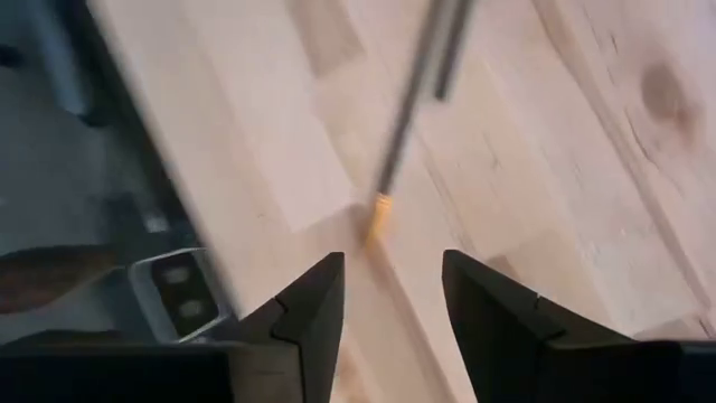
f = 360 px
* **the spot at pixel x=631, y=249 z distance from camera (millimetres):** 174
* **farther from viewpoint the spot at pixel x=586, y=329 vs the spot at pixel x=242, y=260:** spot at pixel x=242, y=260
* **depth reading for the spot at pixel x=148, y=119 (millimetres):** 218
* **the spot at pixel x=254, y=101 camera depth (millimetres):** 205
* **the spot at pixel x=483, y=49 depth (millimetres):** 182
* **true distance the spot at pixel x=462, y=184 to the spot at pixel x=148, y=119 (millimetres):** 189
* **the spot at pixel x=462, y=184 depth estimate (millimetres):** 187
